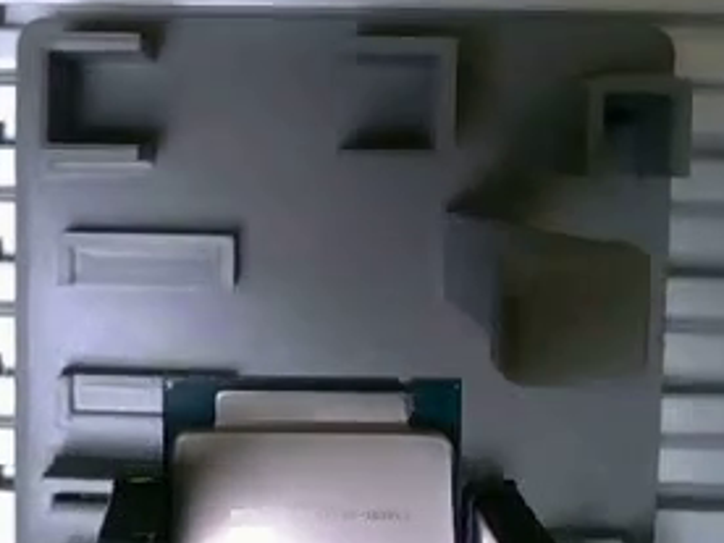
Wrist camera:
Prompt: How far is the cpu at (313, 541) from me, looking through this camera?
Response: 14.4 cm.

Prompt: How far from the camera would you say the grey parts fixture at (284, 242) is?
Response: 33.8 cm.

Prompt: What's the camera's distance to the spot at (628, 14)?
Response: 34.7 cm.

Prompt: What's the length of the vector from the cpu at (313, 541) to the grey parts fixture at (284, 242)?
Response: 20.0 cm.

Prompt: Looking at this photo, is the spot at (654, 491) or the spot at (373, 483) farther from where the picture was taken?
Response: The spot at (654, 491).

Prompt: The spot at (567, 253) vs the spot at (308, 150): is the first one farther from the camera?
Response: No.

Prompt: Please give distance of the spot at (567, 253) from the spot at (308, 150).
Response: 14.3 cm.

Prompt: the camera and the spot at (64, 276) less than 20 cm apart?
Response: No.

